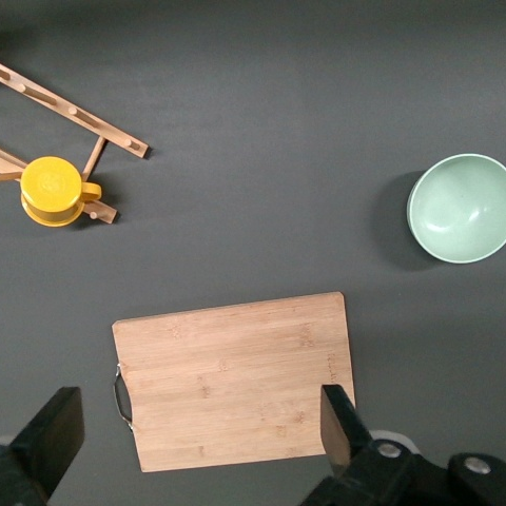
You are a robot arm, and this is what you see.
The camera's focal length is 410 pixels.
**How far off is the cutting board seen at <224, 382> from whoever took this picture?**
59.3 cm.

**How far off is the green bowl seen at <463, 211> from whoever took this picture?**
54.3 cm.

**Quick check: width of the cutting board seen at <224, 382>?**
32.4 cm.

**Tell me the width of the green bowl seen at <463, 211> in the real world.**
13.3 cm.

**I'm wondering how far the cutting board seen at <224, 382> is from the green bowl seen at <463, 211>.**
40.6 cm.

